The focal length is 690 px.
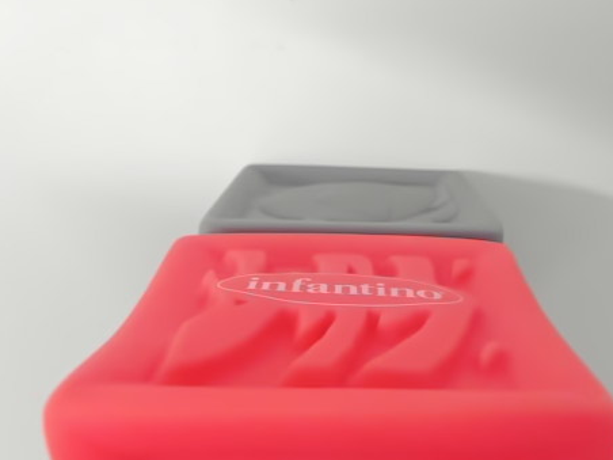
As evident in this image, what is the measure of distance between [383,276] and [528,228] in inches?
3.11

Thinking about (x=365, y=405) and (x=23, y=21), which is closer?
(x=365, y=405)

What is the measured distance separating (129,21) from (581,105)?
0.11m

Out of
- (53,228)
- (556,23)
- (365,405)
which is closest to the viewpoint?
(365,405)

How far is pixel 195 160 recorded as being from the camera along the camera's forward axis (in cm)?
16.8

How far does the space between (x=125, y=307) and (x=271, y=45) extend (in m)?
0.08

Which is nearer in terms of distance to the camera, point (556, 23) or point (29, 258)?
point (556, 23)

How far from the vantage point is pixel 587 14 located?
0.15 m

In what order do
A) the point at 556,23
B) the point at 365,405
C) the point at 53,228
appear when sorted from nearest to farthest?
1. the point at 365,405
2. the point at 556,23
3. the point at 53,228

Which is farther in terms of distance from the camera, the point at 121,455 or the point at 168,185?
the point at 168,185

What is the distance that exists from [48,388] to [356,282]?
0.404 feet

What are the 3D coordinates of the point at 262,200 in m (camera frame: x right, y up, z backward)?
(-0.009, 0.006, -0.142)

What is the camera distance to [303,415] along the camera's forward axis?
0.07 meters

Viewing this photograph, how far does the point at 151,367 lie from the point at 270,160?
96 millimetres

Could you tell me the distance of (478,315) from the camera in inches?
3.46

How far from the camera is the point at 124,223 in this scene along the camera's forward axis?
17.3 cm

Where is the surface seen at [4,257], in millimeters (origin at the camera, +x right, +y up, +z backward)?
(-75, -7, -178)

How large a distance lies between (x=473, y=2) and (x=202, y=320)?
0.11 metres

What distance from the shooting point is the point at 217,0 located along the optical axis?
6.21 inches

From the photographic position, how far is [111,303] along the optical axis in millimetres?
179

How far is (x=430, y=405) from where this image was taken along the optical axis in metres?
0.07

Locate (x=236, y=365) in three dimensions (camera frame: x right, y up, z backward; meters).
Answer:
(-0.008, -0.015, -0.077)

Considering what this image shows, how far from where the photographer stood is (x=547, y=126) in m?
0.16
